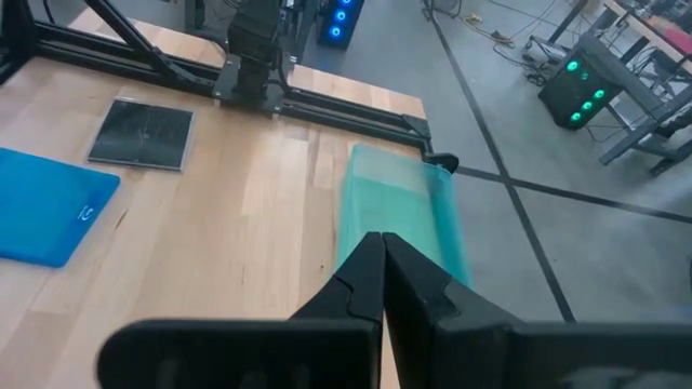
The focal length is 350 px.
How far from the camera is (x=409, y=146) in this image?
74.5cm

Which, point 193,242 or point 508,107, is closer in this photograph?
point 193,242

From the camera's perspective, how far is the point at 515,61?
390.4cm

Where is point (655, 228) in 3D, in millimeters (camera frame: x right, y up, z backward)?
(2323, -259, -2575)

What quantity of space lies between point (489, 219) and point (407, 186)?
62.81 inches

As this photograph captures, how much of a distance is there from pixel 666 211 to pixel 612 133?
2.881ft

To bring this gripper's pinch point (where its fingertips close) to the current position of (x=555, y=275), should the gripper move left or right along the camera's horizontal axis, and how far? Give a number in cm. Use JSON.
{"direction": "right", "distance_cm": 117.5}

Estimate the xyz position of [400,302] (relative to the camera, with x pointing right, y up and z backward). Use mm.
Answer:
(12, -24, -77)

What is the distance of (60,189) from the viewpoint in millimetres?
435

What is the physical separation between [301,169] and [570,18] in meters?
4.887

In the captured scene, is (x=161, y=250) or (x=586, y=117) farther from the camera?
(x=586, y=117)

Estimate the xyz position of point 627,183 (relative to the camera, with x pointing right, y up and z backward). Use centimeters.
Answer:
(237.4, 8.9, -289.3)

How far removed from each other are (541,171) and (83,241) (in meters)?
2.831

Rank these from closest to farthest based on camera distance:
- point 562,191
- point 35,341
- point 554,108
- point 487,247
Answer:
point 35,341
point 487,247
point 562,191
point 554,108

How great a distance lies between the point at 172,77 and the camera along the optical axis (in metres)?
0.615

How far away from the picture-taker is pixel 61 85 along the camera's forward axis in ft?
1.812

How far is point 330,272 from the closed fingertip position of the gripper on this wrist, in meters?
0.399

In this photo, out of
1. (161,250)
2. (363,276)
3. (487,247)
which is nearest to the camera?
(363,276)

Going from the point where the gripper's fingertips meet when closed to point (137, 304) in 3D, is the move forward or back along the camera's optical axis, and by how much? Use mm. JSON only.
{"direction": "forward", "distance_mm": 281}

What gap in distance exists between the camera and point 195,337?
0.034m

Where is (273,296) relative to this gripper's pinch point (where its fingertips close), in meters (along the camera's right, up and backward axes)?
(-0.102, -0.113, -0.338)

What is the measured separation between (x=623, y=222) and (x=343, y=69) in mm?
2330

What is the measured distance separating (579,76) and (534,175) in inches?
55.22

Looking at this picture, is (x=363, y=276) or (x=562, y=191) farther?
(x=562, y=191)

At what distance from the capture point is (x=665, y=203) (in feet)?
9.381

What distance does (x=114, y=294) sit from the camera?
1.277ft

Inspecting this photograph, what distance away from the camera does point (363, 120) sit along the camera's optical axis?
736mm
